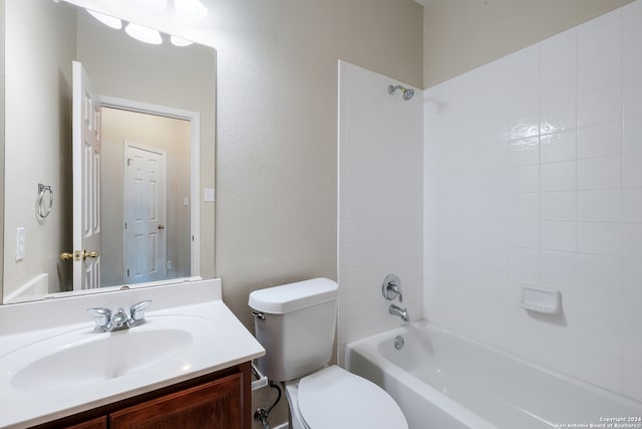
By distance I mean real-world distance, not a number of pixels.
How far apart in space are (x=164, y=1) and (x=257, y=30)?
1.34ft

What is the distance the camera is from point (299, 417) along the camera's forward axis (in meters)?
1.11

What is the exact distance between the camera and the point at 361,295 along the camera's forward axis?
5.92 ft

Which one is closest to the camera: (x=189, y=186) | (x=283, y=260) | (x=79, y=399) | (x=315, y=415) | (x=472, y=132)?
(x=79, y=399)

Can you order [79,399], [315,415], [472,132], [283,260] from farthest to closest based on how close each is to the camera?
[472,132], [283,260], [315,415], [79,399]

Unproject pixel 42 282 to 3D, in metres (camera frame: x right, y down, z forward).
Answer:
(-0.99, 0.24, 1.03)

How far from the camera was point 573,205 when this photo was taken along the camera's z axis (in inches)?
55.3

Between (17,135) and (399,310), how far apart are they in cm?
200

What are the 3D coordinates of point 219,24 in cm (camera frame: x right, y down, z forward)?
(-47, -87, 134)

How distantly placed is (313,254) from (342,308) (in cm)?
39

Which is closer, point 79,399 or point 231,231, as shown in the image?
point 79,399

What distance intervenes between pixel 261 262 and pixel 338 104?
101 centimetres

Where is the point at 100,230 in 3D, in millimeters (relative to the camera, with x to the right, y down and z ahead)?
(-864, 63, 1137)

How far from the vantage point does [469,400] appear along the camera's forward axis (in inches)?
65.1

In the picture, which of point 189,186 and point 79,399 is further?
point 189,186

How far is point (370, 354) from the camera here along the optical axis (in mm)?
1622

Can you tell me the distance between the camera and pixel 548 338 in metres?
1.49

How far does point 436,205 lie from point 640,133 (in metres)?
1.01

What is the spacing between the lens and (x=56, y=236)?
1.06m

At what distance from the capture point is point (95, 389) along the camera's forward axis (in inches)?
27.1

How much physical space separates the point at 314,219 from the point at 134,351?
982 mm

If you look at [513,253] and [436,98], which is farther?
[436,98]

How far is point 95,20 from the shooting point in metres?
1.11
